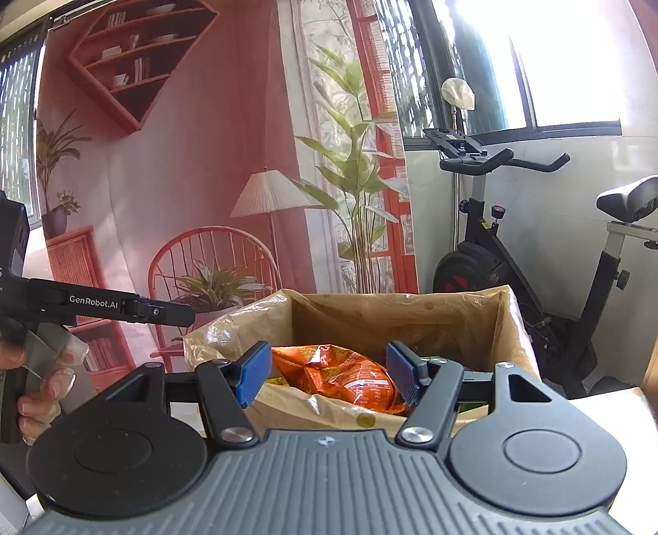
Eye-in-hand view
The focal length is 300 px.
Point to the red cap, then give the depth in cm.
This image doesn't seem to have a red cap in it.
Let me know the depth of the spot at (478, 208).
105.0 centimeters
The spot at (566, 297) to the spot at (501, 260), how far?
33.2 centimeters
